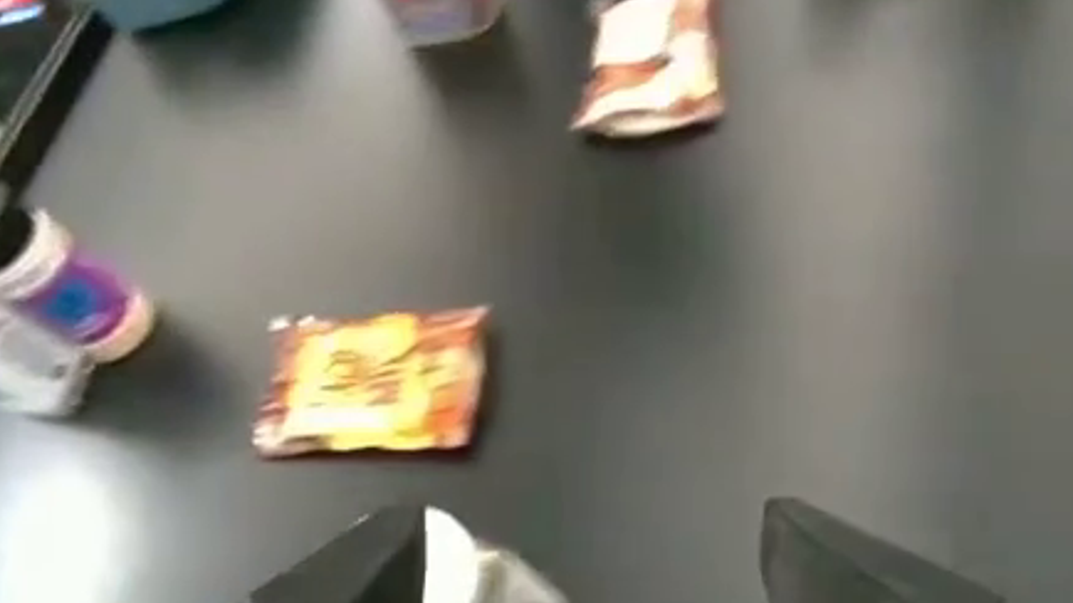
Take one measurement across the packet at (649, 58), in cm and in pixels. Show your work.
True size ≈ 6.7 cm
Edge pixels: (593, 62), (716, 55)
Size in the image = √((716 - 593)² + (62 - 55)²) = 123 px
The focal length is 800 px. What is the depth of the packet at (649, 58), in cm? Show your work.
Distance from the camera = focal length × true size / size in the image = 800 × 6.7 / 123 = 43.6 cm
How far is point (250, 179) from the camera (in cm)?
50.8
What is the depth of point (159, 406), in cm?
43.9
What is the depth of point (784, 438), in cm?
32.4
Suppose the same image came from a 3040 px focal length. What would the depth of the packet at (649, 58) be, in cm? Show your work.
Distance from the camera = focal length × true size / size in the image = 3040 × 6.7 / 123 = 165.6 cm
